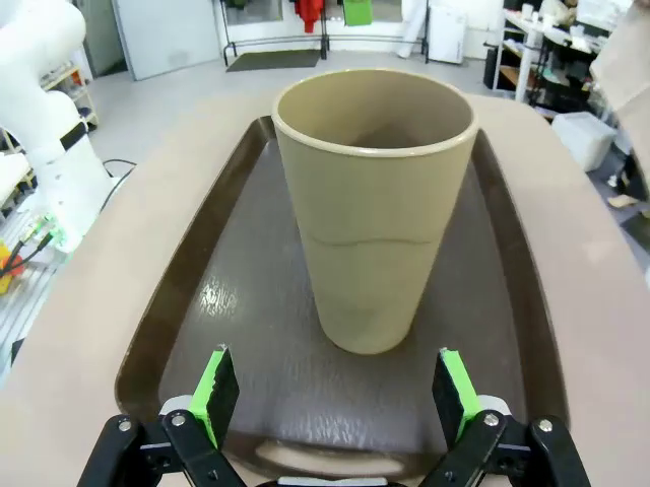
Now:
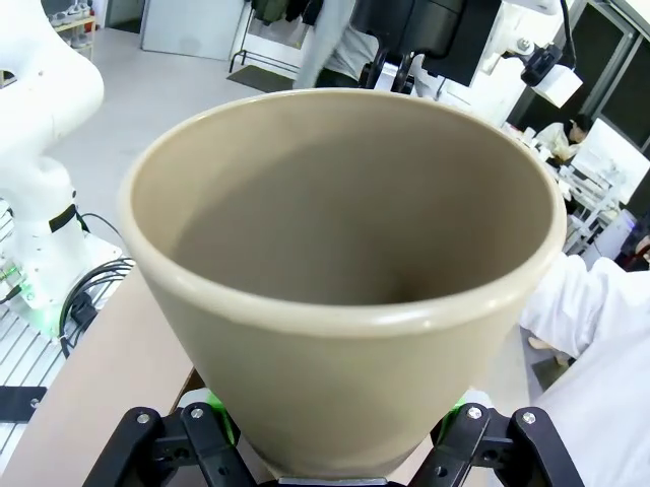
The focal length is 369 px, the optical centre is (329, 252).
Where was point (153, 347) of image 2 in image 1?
[177, 189]
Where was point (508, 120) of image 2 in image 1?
[504, 6]
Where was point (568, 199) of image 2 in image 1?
[588, 52]
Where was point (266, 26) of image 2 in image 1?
[242, 11]
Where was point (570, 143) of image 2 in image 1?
[568, 7]
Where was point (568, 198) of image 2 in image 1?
[588, 52]
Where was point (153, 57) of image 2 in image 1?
[149, 83]
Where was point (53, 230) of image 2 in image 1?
[66, 149]
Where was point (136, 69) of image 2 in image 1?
[137, 97]
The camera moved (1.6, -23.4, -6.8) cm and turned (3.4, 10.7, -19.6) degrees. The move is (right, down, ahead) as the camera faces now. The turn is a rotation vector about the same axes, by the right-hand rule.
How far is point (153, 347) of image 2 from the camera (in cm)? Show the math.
In image 1: (177, 189)
Lens distortion: too large to triangulate
Depth by eye ≈ 42.3 cm
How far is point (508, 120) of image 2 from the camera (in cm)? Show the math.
In image 1: (504, 6)
Lens distortion: too large to triangulate
Depth by eye ≈ 333.3 cm
